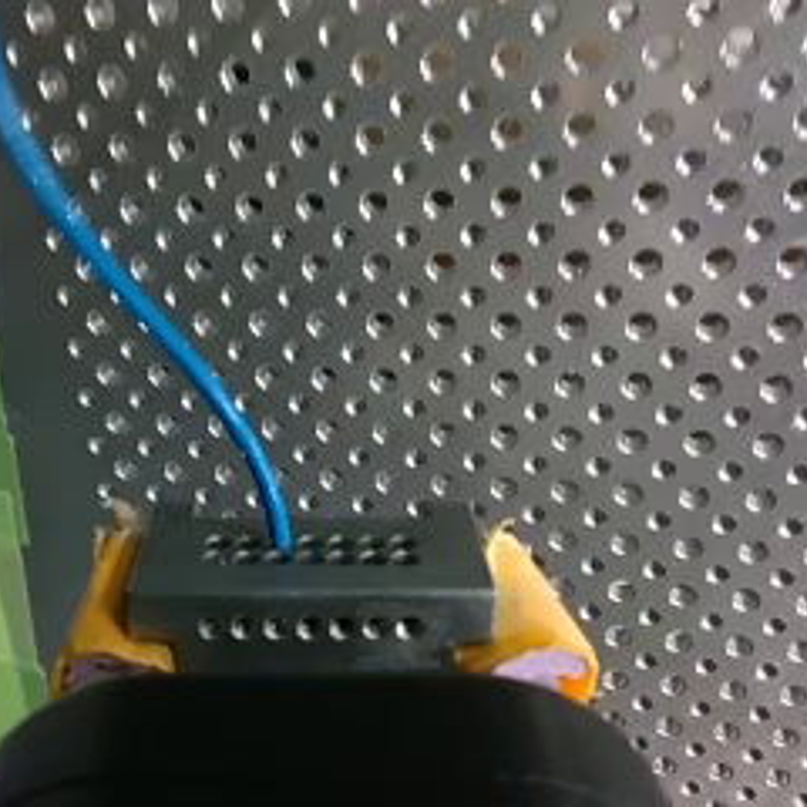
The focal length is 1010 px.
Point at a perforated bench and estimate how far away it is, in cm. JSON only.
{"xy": [667, 337], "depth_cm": 31.1}
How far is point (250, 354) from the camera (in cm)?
34.7
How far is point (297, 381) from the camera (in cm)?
34.8
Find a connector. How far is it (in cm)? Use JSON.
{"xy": [311, 610], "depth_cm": 11.2}
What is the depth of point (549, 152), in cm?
29.3
